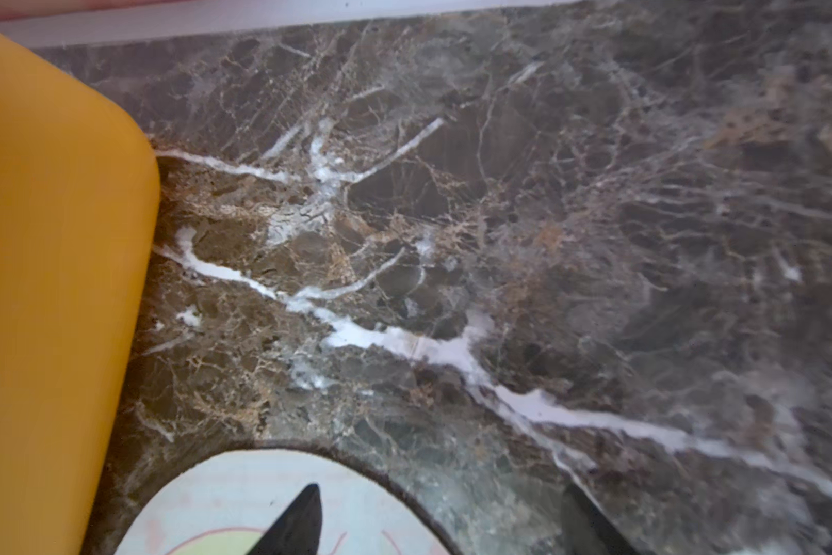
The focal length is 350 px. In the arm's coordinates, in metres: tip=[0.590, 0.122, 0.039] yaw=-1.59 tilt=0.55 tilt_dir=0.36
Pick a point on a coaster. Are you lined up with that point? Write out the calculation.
Coaster: pixel (206, 518)
Where the gripper would land: (468, 432)
Error right in the picture ≈ -0.103 m
Error up in the picture ≈ -0.040 m
Picture right, in the arm's axes = (cos(yaw), sin(yaw)) = (cos(-1.59), sin(-1.59)) = (-0.019, -1.000)
Picture up, in the arm's axes = (-sin(yaw), cos(yaw)) = (1.000, -0.019)
Move = error right · picture right + error up · picture up = -0.103 · (-0.019, -1.000) + (-0.040) · (1.000, -0.019) = (-0.038, 0.104) m
Target = tip + move = (0.590, 0.122) + (-0.038, 0.104) = (0.552, 0.226) m
Length of the move = √((-0.038)² + 0.104²) = 0.111 m
Lined up (within 0.02 m)? 0.111 ≥ 0.02, so no
